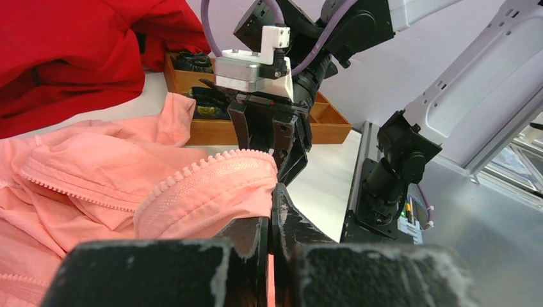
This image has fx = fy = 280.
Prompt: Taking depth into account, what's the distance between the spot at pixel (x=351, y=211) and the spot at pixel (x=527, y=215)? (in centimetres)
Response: 49.4 cm.

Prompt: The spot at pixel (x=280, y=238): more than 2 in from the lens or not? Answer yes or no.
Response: Yes.

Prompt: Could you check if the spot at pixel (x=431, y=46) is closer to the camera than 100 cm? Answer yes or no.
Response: Yes.

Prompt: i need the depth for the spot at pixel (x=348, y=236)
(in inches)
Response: 16.0 in.

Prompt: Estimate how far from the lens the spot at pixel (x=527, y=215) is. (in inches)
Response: 24.9 in.

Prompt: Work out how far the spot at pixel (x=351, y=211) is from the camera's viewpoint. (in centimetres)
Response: 44.9 cm.

